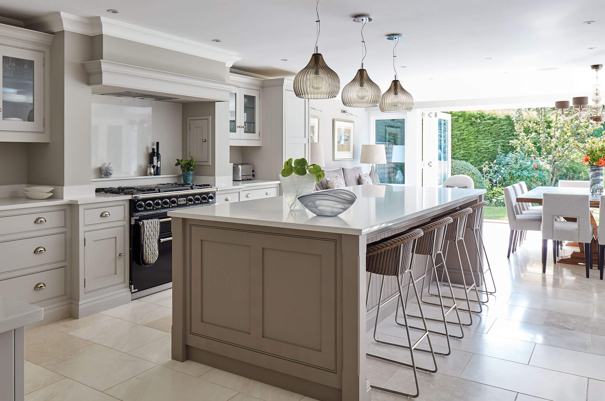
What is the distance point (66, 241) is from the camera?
3817 mm

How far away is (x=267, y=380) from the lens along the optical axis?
270 cm

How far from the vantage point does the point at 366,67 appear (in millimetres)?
6226

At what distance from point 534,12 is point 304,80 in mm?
2028

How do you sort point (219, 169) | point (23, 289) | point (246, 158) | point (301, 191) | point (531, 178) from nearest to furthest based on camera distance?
point (301, 191) < point (23, 289) < point (219, 169) < point (246, 158) < point (531, 178)

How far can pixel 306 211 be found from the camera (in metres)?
2.97

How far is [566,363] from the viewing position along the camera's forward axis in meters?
2.99

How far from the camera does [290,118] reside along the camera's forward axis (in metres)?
6.50

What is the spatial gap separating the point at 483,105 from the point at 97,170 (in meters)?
6.54

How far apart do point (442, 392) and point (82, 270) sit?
2842mm

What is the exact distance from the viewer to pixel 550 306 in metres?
4.16

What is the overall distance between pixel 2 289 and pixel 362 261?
8.72ft

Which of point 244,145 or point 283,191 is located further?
point 244,145

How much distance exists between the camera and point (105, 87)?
409 centimetres

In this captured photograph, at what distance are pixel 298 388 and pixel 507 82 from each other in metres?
6.56

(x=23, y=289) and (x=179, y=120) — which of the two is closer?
(x=23, y=289)

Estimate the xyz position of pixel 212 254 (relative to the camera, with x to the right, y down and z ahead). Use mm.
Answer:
(-538, 325, 2871)

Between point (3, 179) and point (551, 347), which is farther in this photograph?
point (3, 179)

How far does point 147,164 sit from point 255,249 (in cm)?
288

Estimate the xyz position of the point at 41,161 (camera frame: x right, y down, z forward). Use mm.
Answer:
(-2209, -327, 4006)

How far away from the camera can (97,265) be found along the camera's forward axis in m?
3.95

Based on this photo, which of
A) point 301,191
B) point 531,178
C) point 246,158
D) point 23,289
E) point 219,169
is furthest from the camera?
point 531,178

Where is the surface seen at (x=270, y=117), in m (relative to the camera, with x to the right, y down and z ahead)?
(-0.42, -1.10, 6.42)
